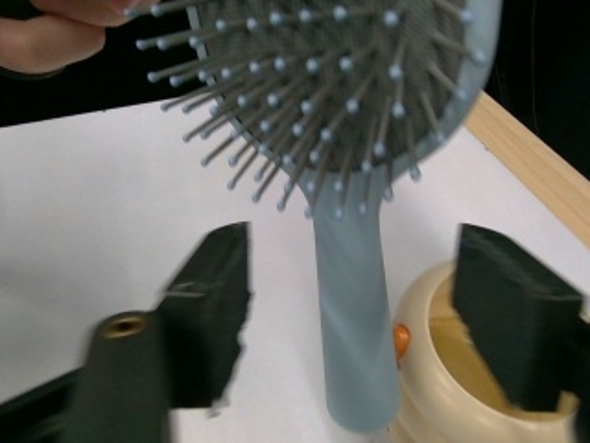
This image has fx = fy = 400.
**Question:** Would the spot at (404, 220) be more than 11 in from the camera in this shot? Return JSON.
**Answer:** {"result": true}

**Question:** Say the depth of the spot at (133, 176). [inches] Return JSON.
**Answer:** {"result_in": 15.5}

**Question:** Can you tell how far the spot at (255, 368) is from the camera, in inches? Return JSON.
**Answer:** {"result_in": 10.8}

**Question:** hey which is further back, the spot at (318, 392) or the spot at (179, 172)
Return JSON.
**Answer:** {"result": "spot at (179, 172)"}

**Question:** Need depth of the spot at (511, 272) from the camera. [inches] Return JSON.
**Answer:** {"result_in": 2.9}

**Question:** depth from camera for the spot at (395, 23)
[inches] Return JSON.
**Answer:** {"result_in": 3.1}

